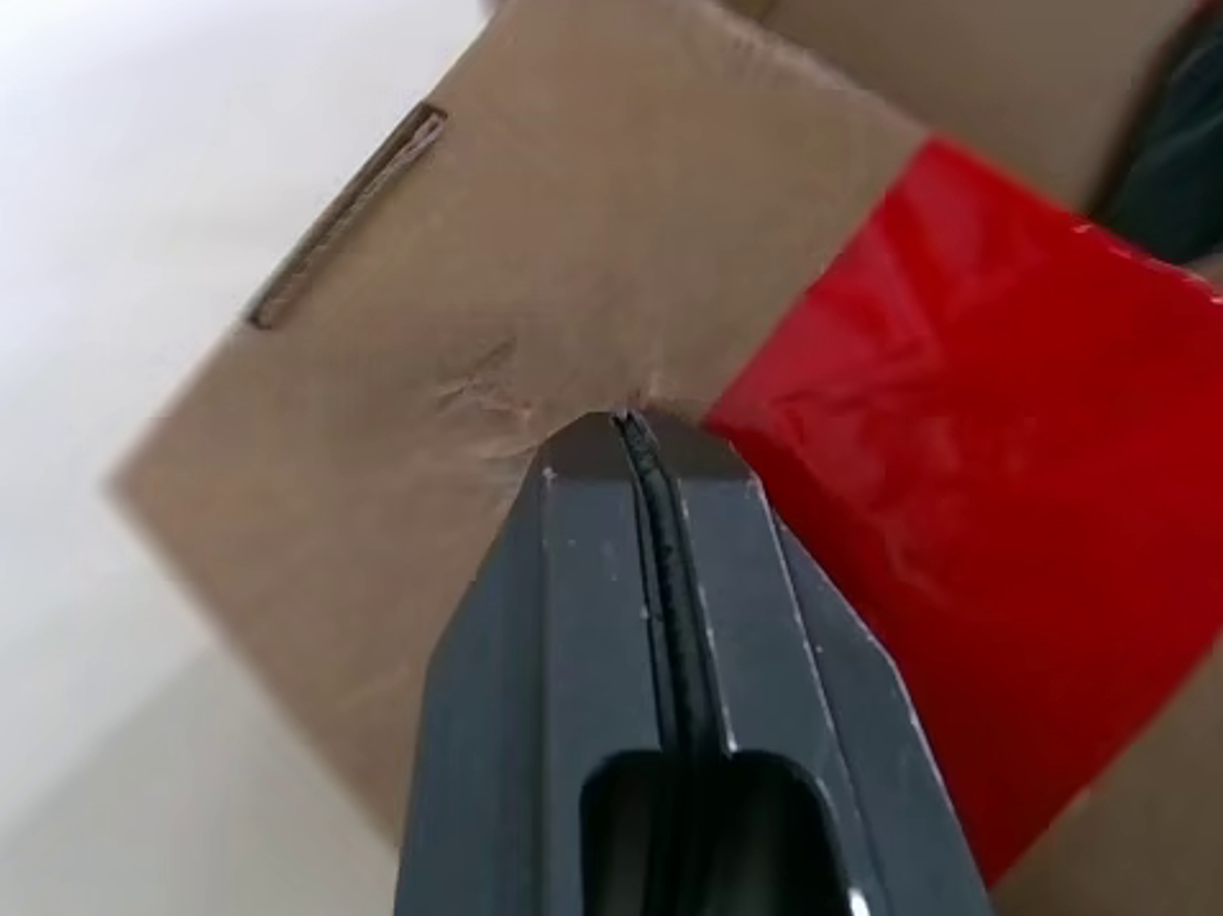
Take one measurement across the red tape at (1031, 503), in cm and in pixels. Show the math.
Actual size ≈ 4.6 cm
Edge pixels: (798, 302), (1203, 651)
Size in the image = √((1203 − 798)² + (651 − 302)²) = 535 px
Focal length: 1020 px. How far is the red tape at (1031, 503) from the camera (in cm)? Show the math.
Depth = focal length × actual size ÷ size in the image = 1020 × 4.6 ÷ 535 = 8.8 cm
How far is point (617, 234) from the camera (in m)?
0.111
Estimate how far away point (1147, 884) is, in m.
0.082
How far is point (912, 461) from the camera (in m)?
0.094
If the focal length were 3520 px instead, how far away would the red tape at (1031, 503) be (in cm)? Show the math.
Depth = focal length × actual size ÷ size in the image = 3520 × 4.6 ÷ 535 = 30.3 cm
